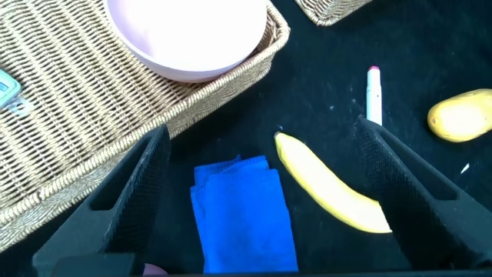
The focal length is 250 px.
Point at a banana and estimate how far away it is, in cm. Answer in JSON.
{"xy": [330, 185], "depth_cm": 26.7}
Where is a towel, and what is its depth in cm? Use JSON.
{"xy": [242, 215], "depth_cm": 23.2}
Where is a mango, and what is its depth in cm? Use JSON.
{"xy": [461, 115], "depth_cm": 30.7}
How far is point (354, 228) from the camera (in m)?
0.285
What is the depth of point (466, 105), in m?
0.310
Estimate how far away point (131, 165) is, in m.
0.089
